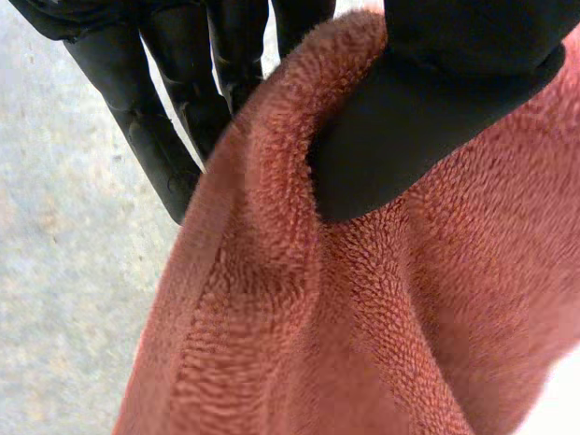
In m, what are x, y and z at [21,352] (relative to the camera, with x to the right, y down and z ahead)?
(-0.376, 0.190, 0.508)

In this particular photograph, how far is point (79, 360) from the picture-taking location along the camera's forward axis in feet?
1.736

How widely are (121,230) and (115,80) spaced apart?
51.5cm

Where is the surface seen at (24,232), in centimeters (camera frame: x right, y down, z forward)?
(-39.2, 2.3, 53.7)

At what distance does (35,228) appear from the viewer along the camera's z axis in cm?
54.3

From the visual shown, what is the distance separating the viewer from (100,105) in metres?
0.608

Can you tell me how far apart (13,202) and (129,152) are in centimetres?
18.0

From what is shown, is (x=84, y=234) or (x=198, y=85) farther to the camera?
(x=84, y=234)

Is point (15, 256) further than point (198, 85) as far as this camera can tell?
Yes

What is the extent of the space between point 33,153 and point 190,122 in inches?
21.99

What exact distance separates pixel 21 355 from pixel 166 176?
1.803 ft

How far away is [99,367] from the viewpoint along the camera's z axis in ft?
1.757

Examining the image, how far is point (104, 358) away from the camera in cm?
53.9

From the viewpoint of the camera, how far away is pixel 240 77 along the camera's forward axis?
0.484 ft

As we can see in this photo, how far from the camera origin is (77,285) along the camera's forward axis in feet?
1.794

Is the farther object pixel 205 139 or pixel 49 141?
pixel 49 141

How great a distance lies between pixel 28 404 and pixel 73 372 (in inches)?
2.48

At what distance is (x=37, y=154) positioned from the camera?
56.3 cm

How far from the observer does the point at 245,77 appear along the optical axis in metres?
0.148

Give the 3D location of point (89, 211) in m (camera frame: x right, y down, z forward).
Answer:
(-0.315, -0.009, 0.572)

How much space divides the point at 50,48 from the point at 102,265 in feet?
1.210
